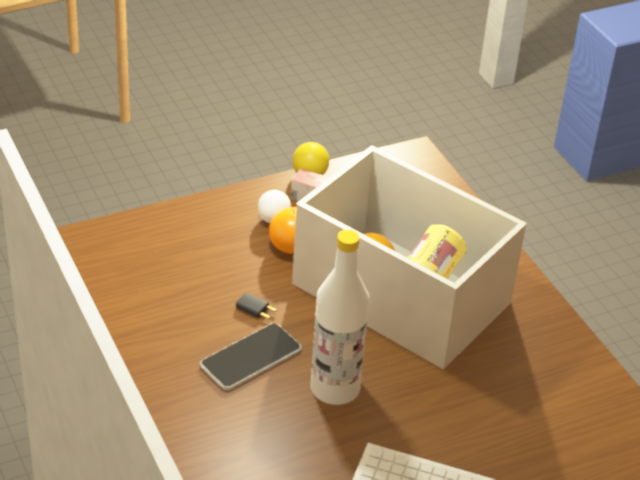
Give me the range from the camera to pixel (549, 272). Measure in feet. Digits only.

12

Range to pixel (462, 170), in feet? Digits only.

13

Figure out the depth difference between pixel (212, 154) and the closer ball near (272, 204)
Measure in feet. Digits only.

5

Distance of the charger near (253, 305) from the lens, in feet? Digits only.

8

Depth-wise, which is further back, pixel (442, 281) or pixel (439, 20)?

pixel (439, 20)

